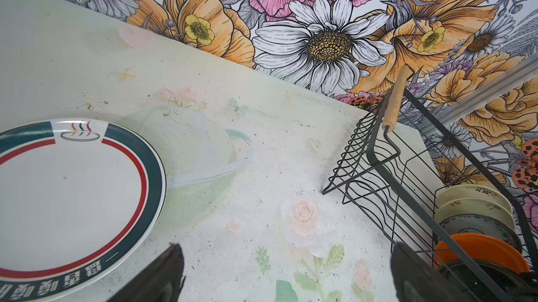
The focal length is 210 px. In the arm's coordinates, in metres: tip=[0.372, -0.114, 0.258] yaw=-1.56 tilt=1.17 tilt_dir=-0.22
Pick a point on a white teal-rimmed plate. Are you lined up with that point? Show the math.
White teal-rimmed plate: at (80, 172)
Spot straight below the gripper: (197, 290)
Offset right in the image ~ -0.159 m
Offset up in the image ~ 0.103 m
Image right, in the arm's axes = (cos(yaw), sin(yaw)) = (cos(-1.56), sin(-1.56)) = (0.011, -1.000)
Image up, in the arm's axes = (-sin(yaw), cos(yaw)) = (1.000, 0.011)
Move = offset right * image right + offset up * image up = -0.159 * (0.011, -1.000) + 0.103 * (1.000, 0.011) = (0.101, 0.160) m
New position = tip + move = (0.372, -0.114) + (0.101, 0.160) = (0.473, 0.046) m
Distance to move = sqrt(0.101**2 + 0.160**2) = 0.189 m
Lined up (within 0.02 m)? 0.189 >= 0.02, so no
